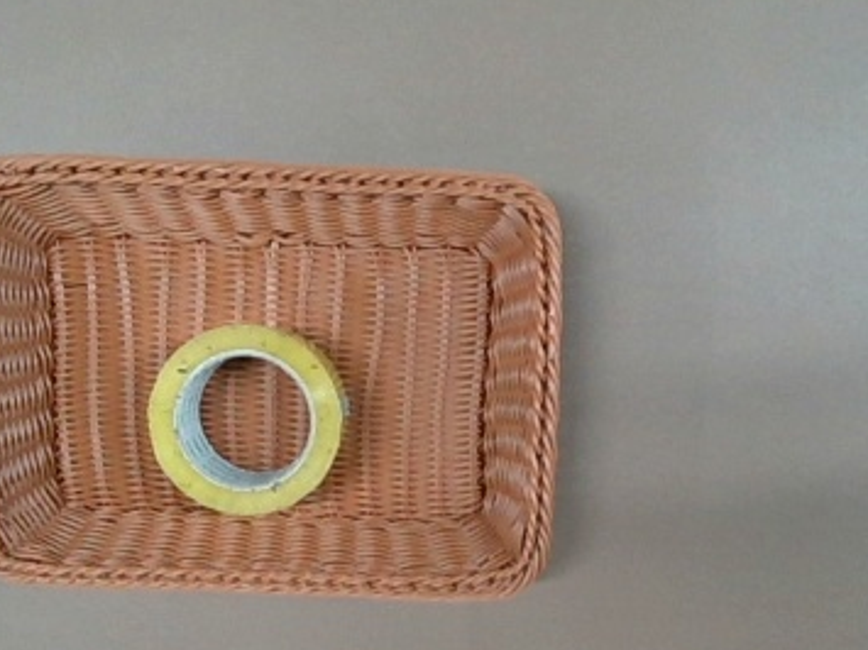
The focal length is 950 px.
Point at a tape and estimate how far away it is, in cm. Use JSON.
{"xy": [172, 421], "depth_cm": 55.9}
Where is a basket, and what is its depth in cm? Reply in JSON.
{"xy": [255, 177], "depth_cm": 53.5}
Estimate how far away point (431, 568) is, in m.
0.57
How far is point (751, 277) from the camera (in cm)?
60.7
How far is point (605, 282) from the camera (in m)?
0.60
